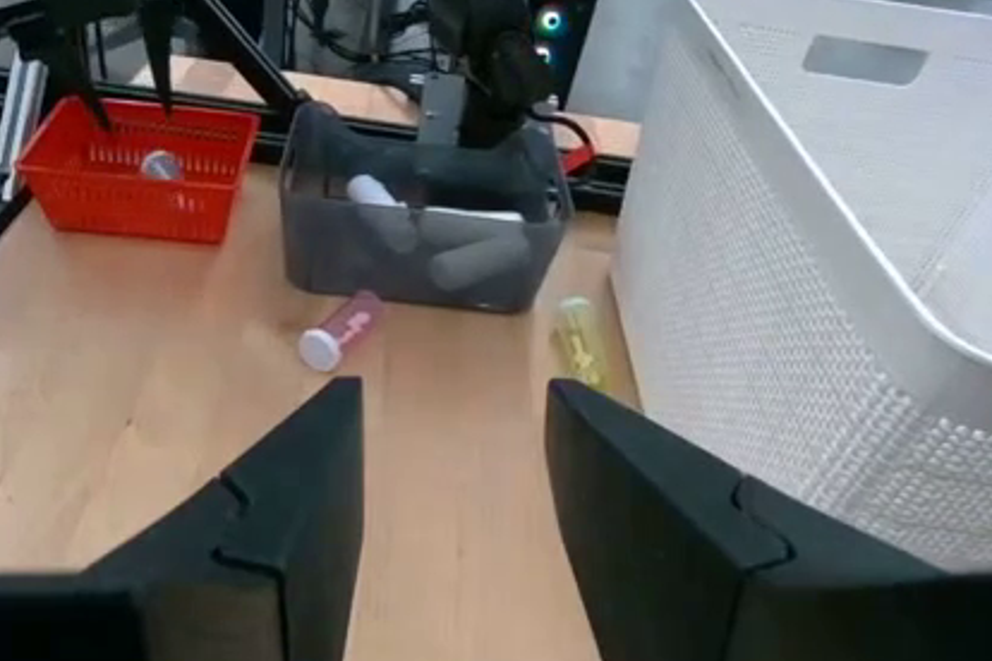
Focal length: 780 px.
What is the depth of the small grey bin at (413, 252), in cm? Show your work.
Real span ≈ 17.5 cm
Edges: (281, 194), (564, 225)
Apparent span = sqrt((564 - 281)^2 + (225 - 194)^2) = 285 px
Distance from the camera = focal length * real span / apparent span = 780 * 17.5 / 285 = 47.9 cm
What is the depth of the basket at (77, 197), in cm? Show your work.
Real span ≈ 15.2 cm
Edges: (23, 158), (240, 179)
Apparent span = sqrt((240 - 23)^2 + (179 - 158)^2) = 218 px
Distance from the camera = focal length * real span / apparent span = 780 * 15.2 / 218 = 54.4 cm
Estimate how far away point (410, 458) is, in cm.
43.0
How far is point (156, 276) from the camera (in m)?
0.52
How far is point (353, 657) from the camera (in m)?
0.34
